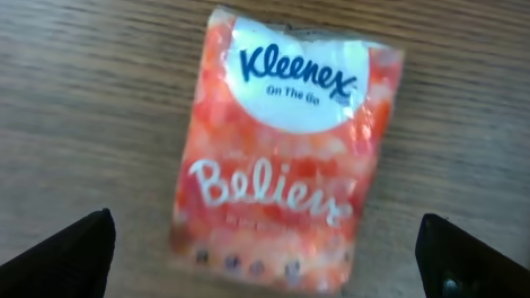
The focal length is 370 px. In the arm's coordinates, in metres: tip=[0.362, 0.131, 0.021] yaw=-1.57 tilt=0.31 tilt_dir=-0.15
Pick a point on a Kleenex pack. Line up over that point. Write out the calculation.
Kleenex pack: at (285, 148)
Going straight down, the gripper lands at: (263, 225)
Gap right in the picture ≈ 0.005 m
Gap up in the picture ≈ 0.022 m
Picture right, in the arm's axes = (cos(yaw), sin(yaw)) = (cos(-1.57), sin(-1.57)) = (0.001, -1.000)
Picture up, in the arm's axes = (-sin(yaw), cos(yaw)) = (1.000, 0.001)
Move = gap right × picture right + gap up × picture up = 0.005 × (0.001, -1.000) + 0.022 × (1.000, 0.001) = (0.022, -0.005) m
New position = tip + move = (0.362, 0.131) + (0.022, -0.005) = (0.384, 0.126) m
Length of the move = √(0.022² + (-0.005)²) = 0.023 m
Lined up already (within 0.02 m)? 0.023 ≥ 0.02, so no
